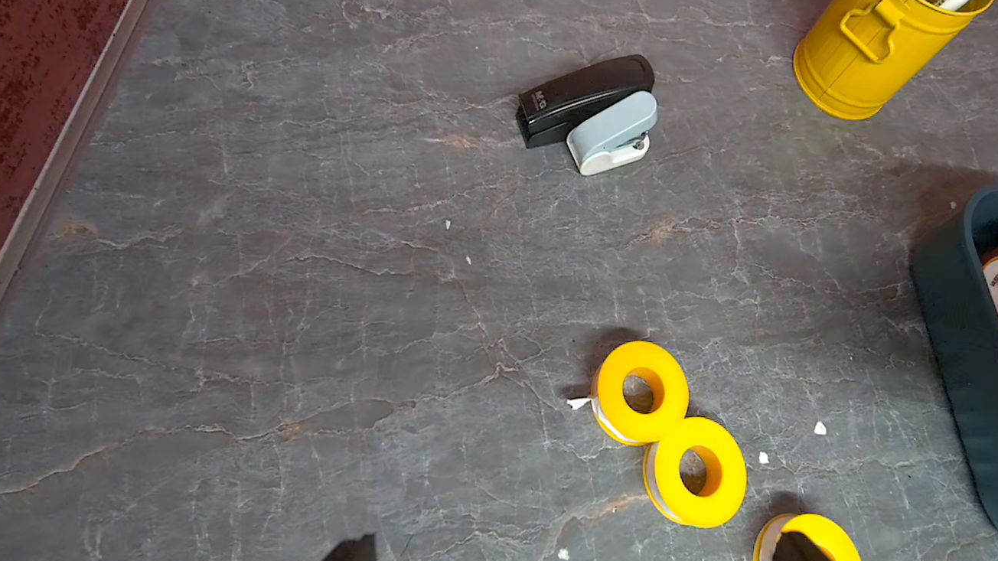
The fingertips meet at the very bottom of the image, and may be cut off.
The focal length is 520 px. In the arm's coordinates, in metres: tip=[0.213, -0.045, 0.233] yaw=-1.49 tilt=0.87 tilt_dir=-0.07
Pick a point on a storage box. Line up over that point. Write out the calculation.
Storage box: pixel (955, 323)
Where the gripper would land: (504, 517)
Gap right in the image ≈ 0.308 m
Gap up in the image ≈ 0.115 m
Image right, in the arm's axes = (cos(yaw), sin(yaw)) = (cos(-1.49), sin(-1.49)) = (0.081, -0.997)
Image up, in the arm's axes = (-sin(yaw), cos(yaw)) = (0.997, 0.081)
Move = gap right * image right + gap up * image up = 0.308 * (0.081, -0.997) + 0.115 * (0.997, 0.081) = (0.140, -0.298) m
Target = tip + move = (0.213, -0.045) + (0.140, -0.298) = (0.353, -0.343) m
Distance to move = sqrt(0.140^2 + (-0.298)^2) = 0.329 m
Lined up before moving (within 0.02 m)? 0.329 >= 0.02, so no
